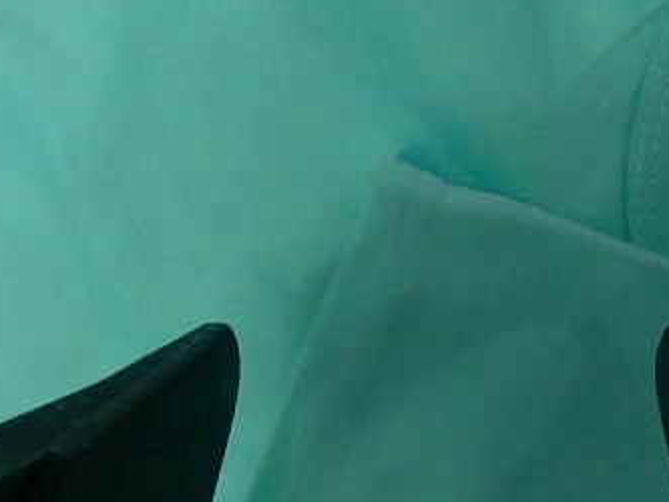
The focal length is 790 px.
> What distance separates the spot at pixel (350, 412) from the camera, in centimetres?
18.5cm
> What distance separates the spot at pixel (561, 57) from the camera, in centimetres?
17.1cm
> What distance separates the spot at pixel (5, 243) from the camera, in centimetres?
20.7cm
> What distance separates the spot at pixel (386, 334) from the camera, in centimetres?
18.2cm
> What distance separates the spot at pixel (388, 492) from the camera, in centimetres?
18.4cm
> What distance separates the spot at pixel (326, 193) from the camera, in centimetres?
18.6cm
